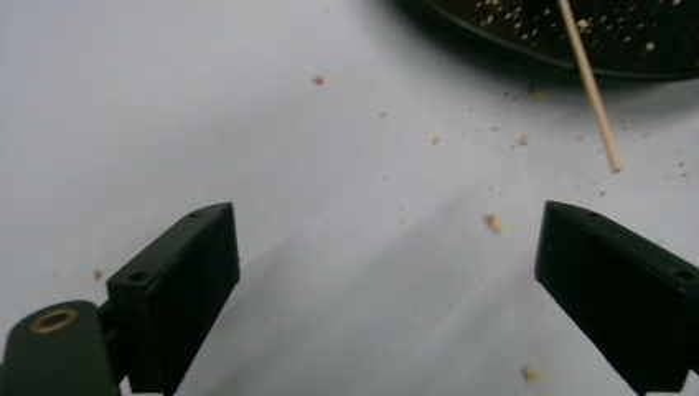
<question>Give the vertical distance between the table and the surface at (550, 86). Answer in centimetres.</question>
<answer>Its height is 0.0 cm.</answer>
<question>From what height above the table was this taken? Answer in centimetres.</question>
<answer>The camera is at 11.5 cm.</answer>
